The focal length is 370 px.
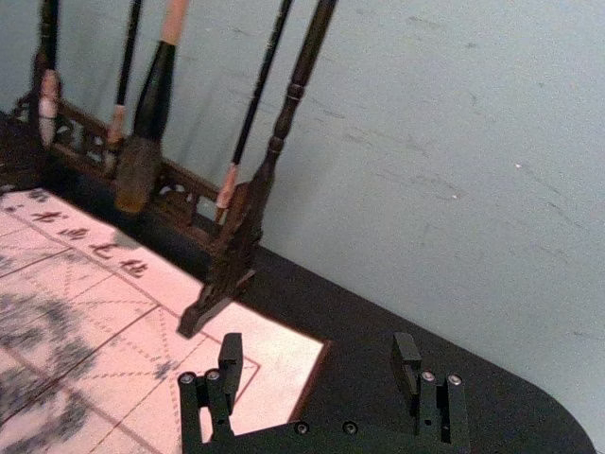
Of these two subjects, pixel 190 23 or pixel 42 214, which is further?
pixel 190 23

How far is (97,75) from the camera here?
1.517 ft

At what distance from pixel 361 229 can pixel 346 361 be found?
14.8 centimetres

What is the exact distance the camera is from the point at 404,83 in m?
0.363

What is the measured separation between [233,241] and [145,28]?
303mm

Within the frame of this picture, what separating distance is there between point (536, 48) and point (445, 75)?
76 millimetres

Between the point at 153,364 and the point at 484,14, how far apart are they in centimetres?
39.9

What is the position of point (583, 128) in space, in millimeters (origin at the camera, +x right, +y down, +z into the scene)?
(255, -89, 332)

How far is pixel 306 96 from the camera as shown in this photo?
39.3 cm

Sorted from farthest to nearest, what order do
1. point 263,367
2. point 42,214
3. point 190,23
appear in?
point 190,23 > point 42,214 > point 263,367

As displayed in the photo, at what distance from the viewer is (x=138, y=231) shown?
0.393 m

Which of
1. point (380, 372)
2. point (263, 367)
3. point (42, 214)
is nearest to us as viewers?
point (263, 367)

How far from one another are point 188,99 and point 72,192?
167 mm

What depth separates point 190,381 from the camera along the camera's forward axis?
135 millimetres

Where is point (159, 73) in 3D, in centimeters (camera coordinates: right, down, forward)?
(-10.3, -11.3, 27.1)

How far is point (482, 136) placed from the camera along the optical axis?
1.171ft

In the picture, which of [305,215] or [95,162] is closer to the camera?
[95,162]

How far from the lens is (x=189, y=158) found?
0.456 metres

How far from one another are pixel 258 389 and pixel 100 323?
0.128 metres

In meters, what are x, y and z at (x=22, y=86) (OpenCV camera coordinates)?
(-0.380, -0.193, 0.505)

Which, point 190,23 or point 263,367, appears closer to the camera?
point 263,367

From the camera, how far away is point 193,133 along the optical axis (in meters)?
0.445

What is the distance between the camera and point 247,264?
0.338 m
